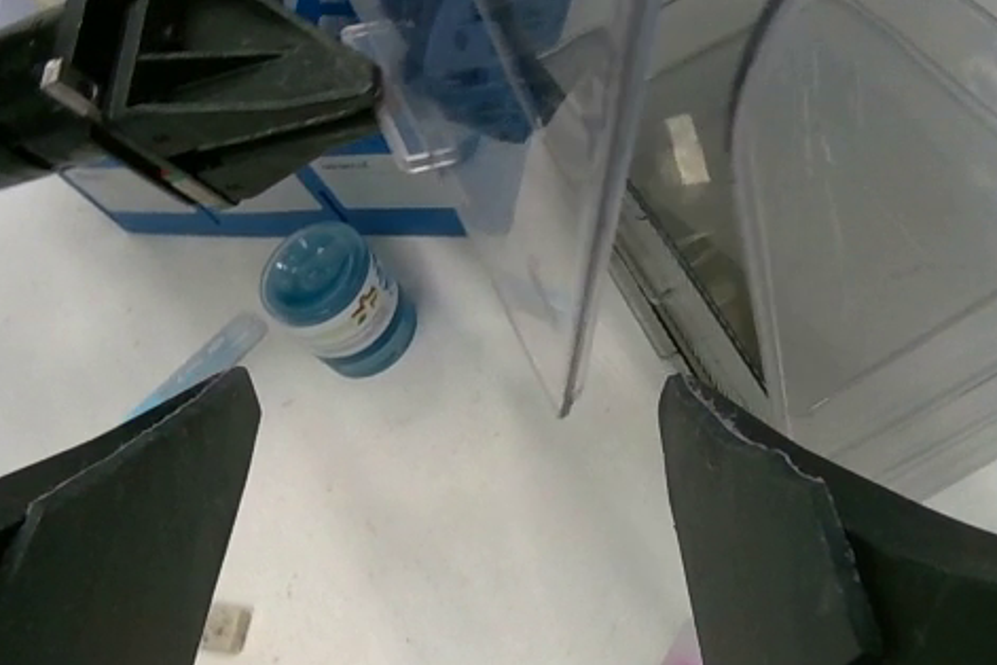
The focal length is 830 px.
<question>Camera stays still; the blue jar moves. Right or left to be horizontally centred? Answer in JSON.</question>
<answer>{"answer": "right"}</answer>
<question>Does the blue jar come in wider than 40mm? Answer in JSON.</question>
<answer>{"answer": true}</answer>
